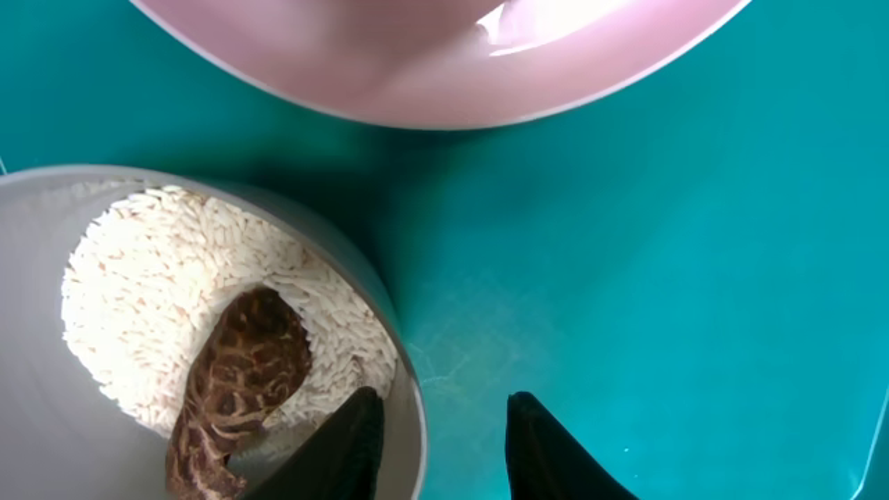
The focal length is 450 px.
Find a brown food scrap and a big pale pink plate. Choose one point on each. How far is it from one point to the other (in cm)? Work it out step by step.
Brown food scrap: at (245, 368), depth ≈ 11.3 cm
Big pale pink plate: at (416, 56), depth ≈ 10.8 cm
Difference in the image plane ≈ 8.8 cm
Depth difference = 11.3 - 10.8 = 0.5 cm
Total distance = √(difference in the image plane² + depth difference²) = √(8.8² + 0.5²) = 8.8 cm
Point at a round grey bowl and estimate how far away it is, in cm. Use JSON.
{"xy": [34, 320], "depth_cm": 11.9}
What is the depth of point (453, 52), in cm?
10.8
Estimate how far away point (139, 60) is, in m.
0.119
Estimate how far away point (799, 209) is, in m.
0.134
